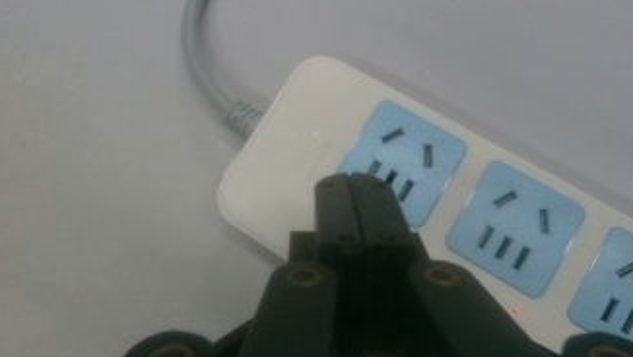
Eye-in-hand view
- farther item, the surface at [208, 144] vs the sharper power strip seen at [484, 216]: the surface at [208, 144]
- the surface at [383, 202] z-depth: 9 cm
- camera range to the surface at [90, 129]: 19 cm
